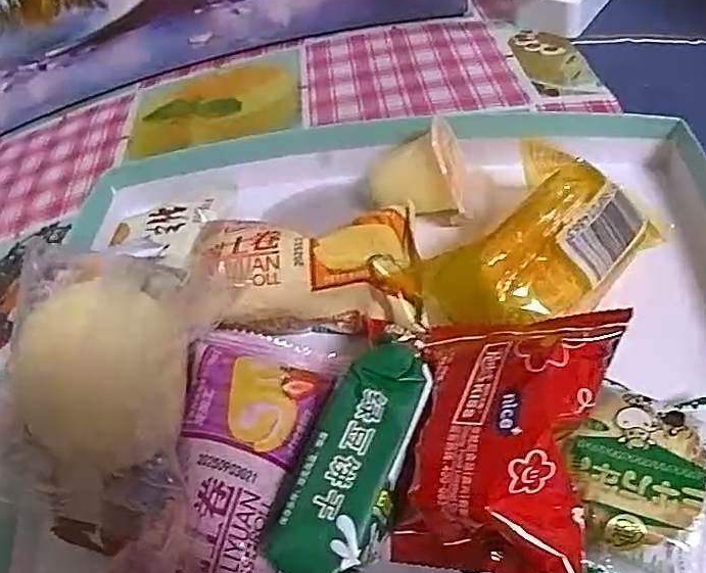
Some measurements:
The camera is separated from the point at (x=253, y=367) by 20.6 cm.
The camera is separated from the point at (x=439, y=93) by 35.7 cm.
The camera is separated from the point at (x=526, y=15) by 40.1 cm.
The camera is separated from the point at (x=125, y=494) by 17.3 cm.
